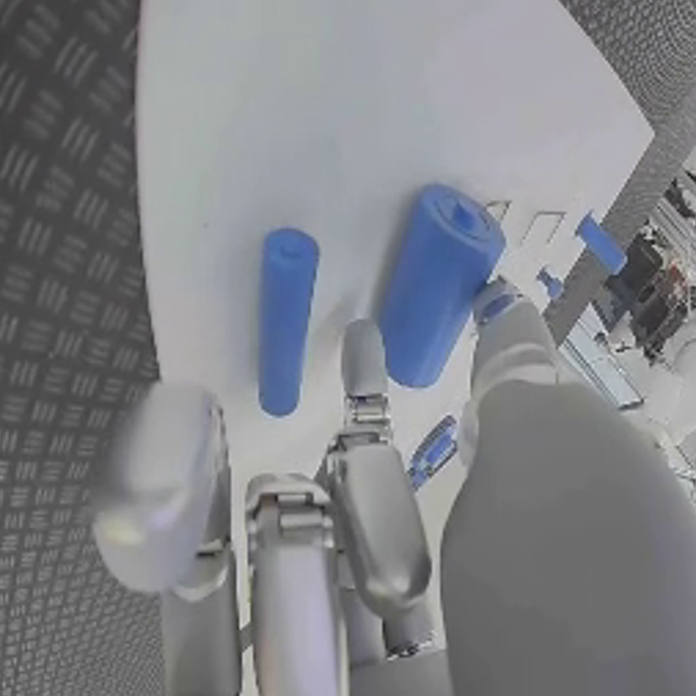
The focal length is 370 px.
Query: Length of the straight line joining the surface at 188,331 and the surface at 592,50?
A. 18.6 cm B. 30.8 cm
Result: A. 18.6 cm
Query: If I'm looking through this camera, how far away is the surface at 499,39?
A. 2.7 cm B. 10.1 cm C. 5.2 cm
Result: B. 10.1 cm
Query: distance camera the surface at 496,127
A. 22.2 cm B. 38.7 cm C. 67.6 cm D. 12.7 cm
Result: D. 12.7 cm
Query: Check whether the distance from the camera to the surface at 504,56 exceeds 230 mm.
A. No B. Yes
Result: A. No
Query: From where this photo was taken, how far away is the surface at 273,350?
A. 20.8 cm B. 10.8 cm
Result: B. 10.8 cm
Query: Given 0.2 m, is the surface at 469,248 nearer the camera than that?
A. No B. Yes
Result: B. Yes
